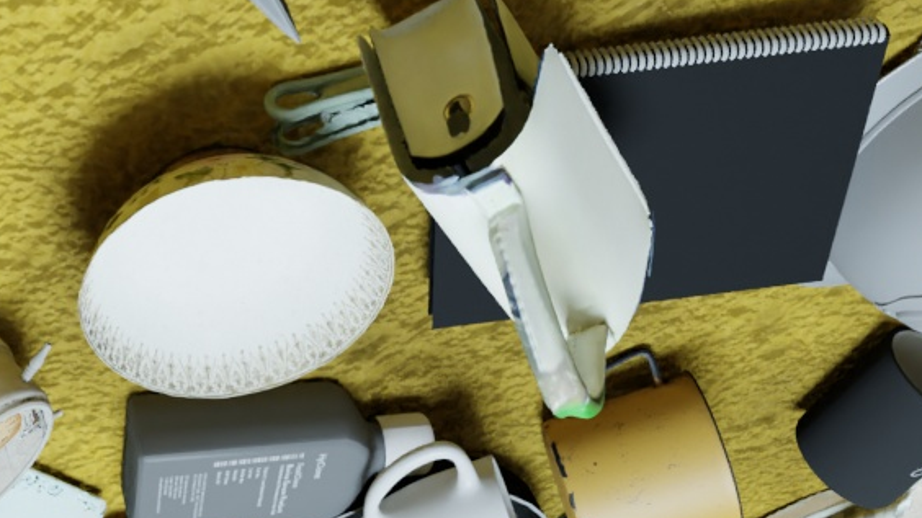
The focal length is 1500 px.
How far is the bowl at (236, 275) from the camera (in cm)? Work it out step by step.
Opposite edges: (84, 271), (395, 269)
True span ~ 14.3 cm
Apparent span = sqrt((395 - 84)**2 + (271 - 269)**2) = 311 px
Depth = focal length * true span / apparent span = 1500 * 14.3 / 311 = 69.0 cm
